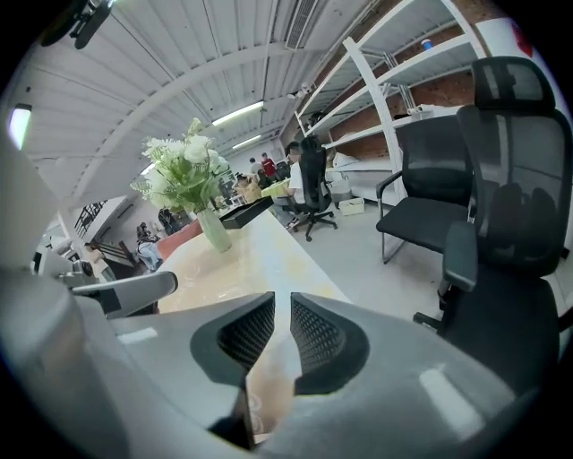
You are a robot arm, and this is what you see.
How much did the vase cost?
Can't tell from the photo.
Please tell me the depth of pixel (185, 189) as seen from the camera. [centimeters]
22.9 centimetres
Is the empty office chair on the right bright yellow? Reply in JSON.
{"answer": "no"}
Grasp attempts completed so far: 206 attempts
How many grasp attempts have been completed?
206 attempts
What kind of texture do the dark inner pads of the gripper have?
A grid-like, ridged texture
